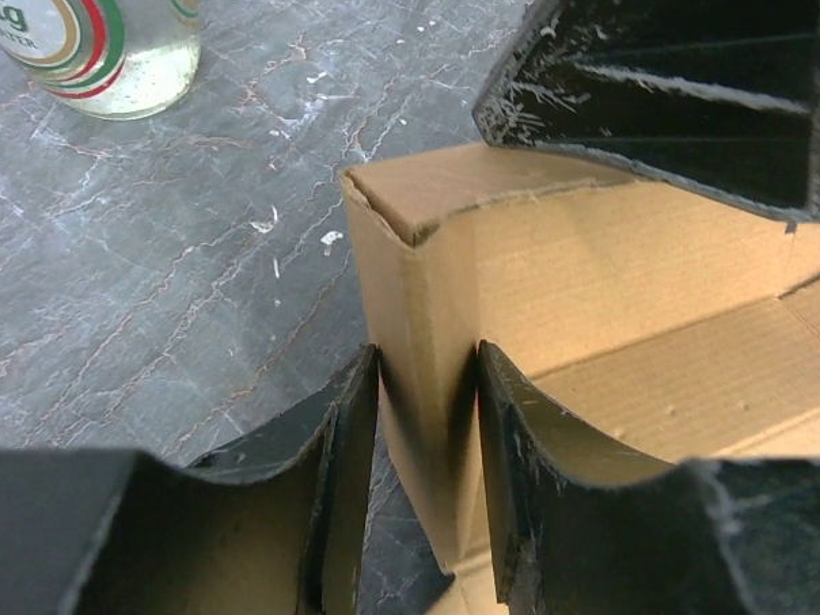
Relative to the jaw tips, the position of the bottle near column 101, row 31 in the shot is higher.
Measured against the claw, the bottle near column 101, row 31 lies left.
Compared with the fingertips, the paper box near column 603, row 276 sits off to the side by 2 inches right.
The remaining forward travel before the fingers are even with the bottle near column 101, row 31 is 3 inches.
